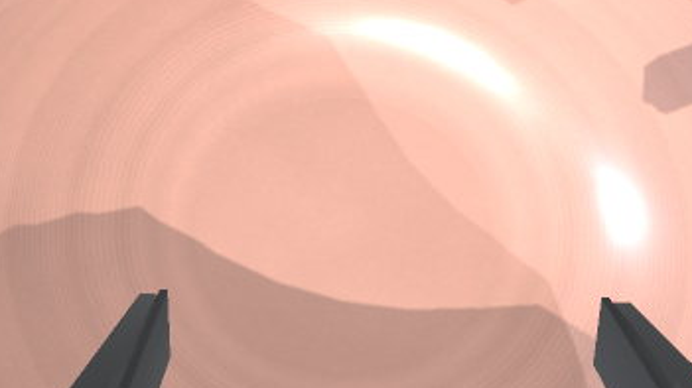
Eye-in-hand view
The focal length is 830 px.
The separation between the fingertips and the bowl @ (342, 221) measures 4.3 cm.
